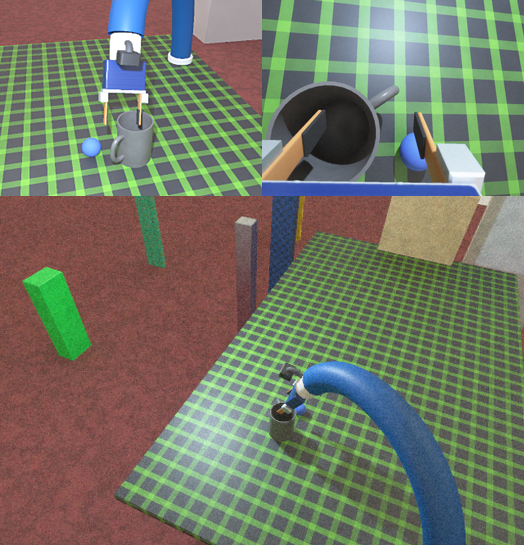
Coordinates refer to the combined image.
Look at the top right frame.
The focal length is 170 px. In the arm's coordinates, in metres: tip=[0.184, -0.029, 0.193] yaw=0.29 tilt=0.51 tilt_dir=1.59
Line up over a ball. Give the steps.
Ball: at (411, 154)
Going straight down, the gripper lands at: (365, 120)
Gap right in the picture ≈ 0.050 m
Gap up in the picture ≈ -0.035 m
Picture right, in the arm's axes = (cos(yaw), sin(yaw)) = (cos(0.29), sin(0.29)) = (0.958, 0.286)
Picture up, in the arm's axes = (-sin(yaw), cos(yaw)) = (-0.286, 0.958)
Move = gap right × picture right + gap up × picture up = 0.050 × (0.958, 0.286) + (-0.035) × (-0.286, 0.958) = (0.058, -0.019) m
Goal = tip + move = (0.184, -0.029) + (0.058, -0.019) = (0.242, -0.048) m
Distance to move = √(0.058² + (-0.019)²) = 0.061 m
Lined up already (within 0.02 m)? 0.061 ≥ 0.02, so no
